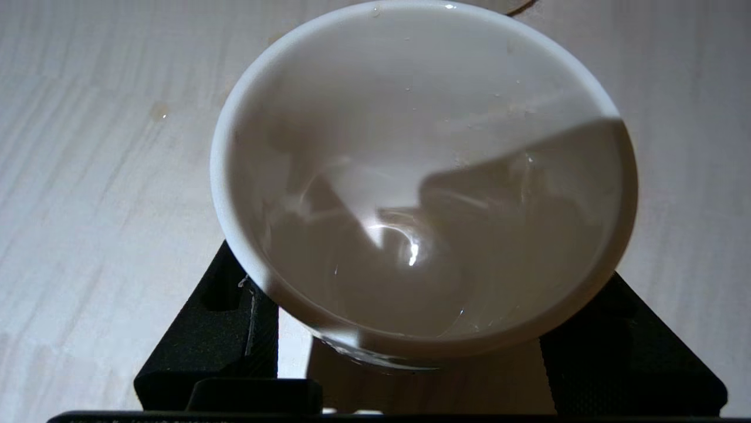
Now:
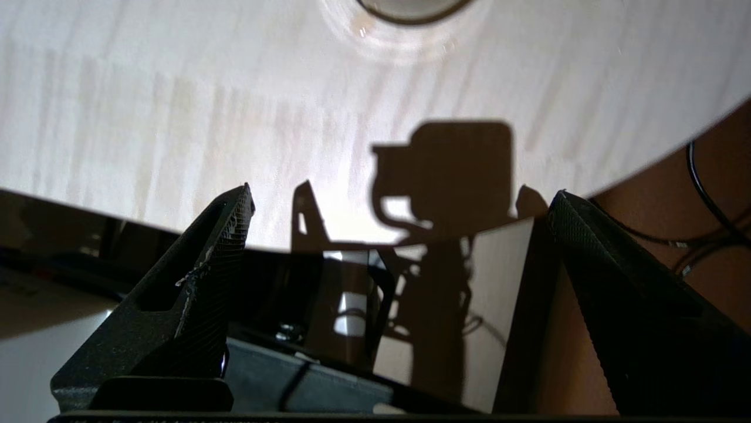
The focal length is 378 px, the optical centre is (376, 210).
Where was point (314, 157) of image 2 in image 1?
out of view
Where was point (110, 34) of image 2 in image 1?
[77, 300]
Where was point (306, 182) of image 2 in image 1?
out of view
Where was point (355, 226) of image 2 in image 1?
out of view
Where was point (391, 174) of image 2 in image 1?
out of view
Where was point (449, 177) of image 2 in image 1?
out of view
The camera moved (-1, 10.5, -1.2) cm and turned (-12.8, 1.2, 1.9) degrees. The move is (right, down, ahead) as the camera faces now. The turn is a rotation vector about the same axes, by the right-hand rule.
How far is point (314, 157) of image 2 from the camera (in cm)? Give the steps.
Same point in image 1: out of view, so can't triangulate
Depth: about 19.8 cm
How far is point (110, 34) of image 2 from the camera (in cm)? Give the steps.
Same point in image 1: (77, 300)
Lens distortion: small
Corrected for the turn = (77, 300) rotated by (12.8, -1.2, -1.9) degrees = (75, 224)
Shift in y = 224 - 34 = 190 px
Pixels from centre = 224 - 210 = 14 px
Depth = (focal length * move down - pixels from centre * move ahead) / shift = (378 * 10.5 - 14 * (-1.2)) / 190 = (3969 - (-16.8)) / 190 = 3985.8 / 190 = 21.0 cm
